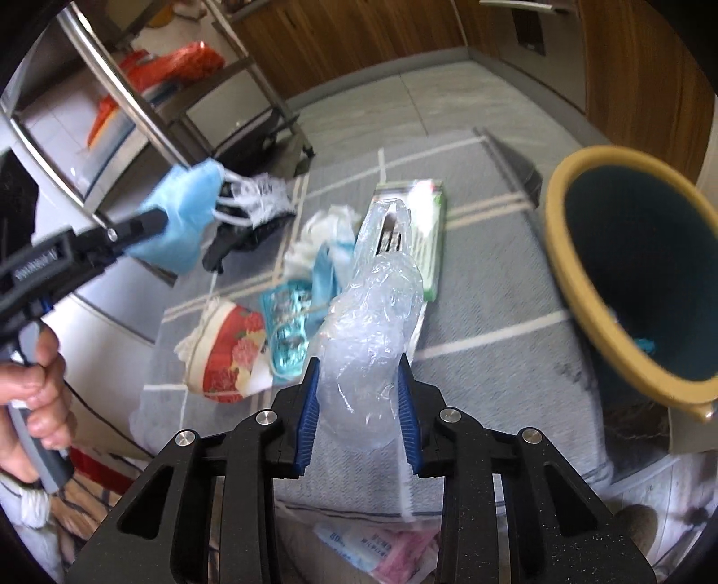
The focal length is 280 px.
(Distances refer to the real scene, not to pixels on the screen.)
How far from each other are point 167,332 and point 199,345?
0.186 m

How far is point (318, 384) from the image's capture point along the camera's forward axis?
0.368ft

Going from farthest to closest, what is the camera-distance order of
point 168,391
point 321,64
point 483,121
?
point 321,64 > point 483,121 > point 168,391

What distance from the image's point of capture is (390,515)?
141 millimetres

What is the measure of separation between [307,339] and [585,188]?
0.304 metres

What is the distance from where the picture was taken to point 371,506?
147 mm

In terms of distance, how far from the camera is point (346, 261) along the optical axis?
199mm

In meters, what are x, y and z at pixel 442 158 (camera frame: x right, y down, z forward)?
(0.097, -0.164, 0.289)

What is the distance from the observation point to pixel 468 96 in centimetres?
80.2

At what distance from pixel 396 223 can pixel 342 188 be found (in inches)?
5.25

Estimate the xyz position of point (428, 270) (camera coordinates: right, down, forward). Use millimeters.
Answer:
(51, -20, 200)

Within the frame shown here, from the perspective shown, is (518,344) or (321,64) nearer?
(518,344)

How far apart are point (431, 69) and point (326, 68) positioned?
583 millimetres

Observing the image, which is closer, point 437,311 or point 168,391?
point 437,311

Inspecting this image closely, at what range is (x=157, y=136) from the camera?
299 mm

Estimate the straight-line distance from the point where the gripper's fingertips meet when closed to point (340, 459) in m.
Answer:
0.090

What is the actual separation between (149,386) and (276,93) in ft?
2.918

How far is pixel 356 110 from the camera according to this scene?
1.044m

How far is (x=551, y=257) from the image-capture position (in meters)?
0.161

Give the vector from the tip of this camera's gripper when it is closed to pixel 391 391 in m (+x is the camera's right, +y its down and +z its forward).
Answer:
(0.012, 0.002, -0.020)

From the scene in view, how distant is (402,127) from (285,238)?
740 mm

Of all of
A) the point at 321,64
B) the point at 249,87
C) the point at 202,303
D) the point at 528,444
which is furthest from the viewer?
the point at 321,64

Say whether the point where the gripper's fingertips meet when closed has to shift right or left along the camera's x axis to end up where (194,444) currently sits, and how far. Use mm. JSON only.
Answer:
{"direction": "left", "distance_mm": 49}

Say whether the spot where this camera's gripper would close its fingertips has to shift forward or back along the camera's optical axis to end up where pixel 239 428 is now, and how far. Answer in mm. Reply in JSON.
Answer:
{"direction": "back", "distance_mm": 58}

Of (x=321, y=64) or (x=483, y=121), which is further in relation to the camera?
(x=321, y=64)

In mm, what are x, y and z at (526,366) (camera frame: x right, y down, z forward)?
(110, 46, 155)

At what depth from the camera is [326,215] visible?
267 millimetres
